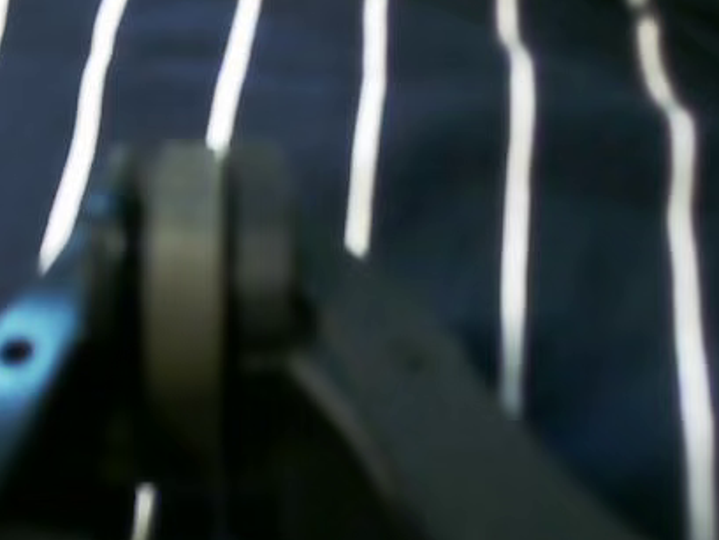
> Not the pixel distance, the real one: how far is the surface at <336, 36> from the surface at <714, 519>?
around 0.110 m
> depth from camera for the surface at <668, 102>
around 0.190 m
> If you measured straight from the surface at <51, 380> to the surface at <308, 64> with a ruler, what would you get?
around 0.125 m
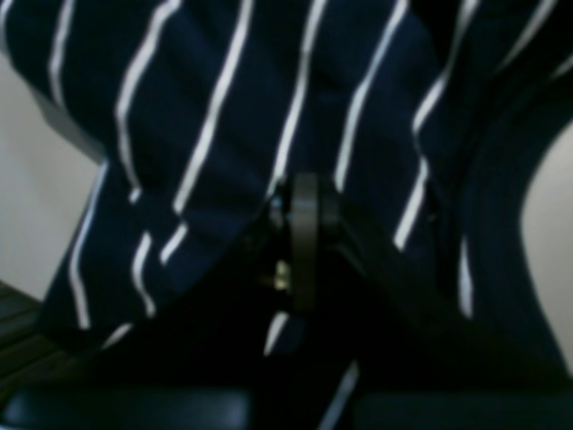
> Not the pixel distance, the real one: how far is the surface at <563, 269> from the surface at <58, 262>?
around 0.230 m
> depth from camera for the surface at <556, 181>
around 0.118 m
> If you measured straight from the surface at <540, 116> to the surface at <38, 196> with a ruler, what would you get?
around 0.230 m
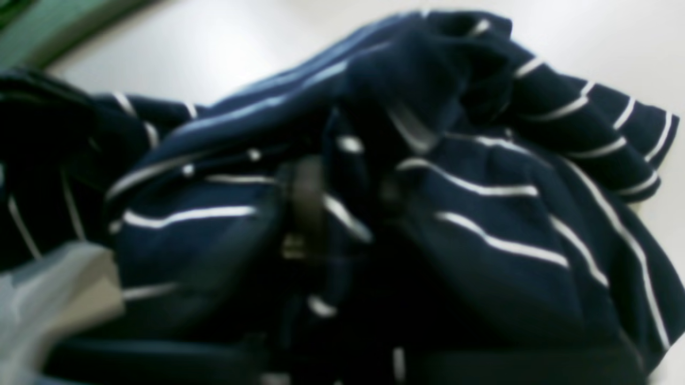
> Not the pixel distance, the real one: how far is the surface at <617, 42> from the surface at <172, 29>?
around 0.389 m
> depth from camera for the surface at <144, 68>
around 0.278 m
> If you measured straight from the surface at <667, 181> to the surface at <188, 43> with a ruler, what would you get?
around 0.381 m
